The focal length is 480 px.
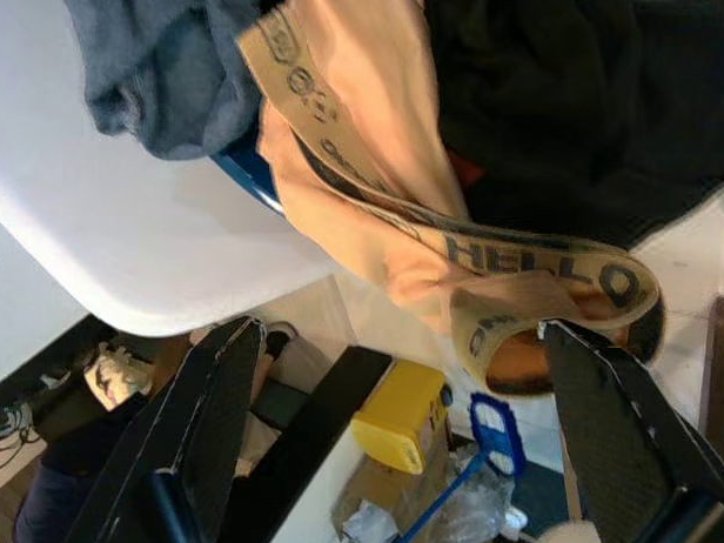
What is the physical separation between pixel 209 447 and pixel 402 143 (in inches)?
6.82

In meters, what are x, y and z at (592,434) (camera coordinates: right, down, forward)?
(0.044, 0.031, 0.091)

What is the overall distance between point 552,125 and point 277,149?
0.148 m

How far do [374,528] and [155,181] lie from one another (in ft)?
3.875

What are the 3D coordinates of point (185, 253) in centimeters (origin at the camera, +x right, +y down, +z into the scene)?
(-13.9, -1.4, 37.5)

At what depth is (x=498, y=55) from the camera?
18.1cm

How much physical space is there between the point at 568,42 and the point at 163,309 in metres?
0.326

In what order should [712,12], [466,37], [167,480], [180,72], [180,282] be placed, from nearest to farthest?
[167,480] < [712,12] < [466,37] < [180,72] < [180,282]

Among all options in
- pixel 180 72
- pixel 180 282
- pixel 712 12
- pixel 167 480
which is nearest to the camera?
pixel 167 480

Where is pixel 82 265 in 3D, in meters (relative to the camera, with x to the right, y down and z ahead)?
(-0.209, -0.005, 0.358)

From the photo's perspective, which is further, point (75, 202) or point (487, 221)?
point (75, 202)

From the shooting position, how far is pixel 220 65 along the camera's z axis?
272mm

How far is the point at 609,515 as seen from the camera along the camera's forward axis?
0.083 m

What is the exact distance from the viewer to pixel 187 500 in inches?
2.75

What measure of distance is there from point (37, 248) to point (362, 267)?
254 millimetres

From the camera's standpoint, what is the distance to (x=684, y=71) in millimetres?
151

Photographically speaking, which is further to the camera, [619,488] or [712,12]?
[712,12]

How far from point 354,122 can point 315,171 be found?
3.8 centimetres

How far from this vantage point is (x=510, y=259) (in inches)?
8.25

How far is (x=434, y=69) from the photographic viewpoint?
20.9cm

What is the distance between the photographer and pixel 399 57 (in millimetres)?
206

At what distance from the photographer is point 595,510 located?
0.087m

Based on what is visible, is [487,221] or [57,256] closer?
[487,221]
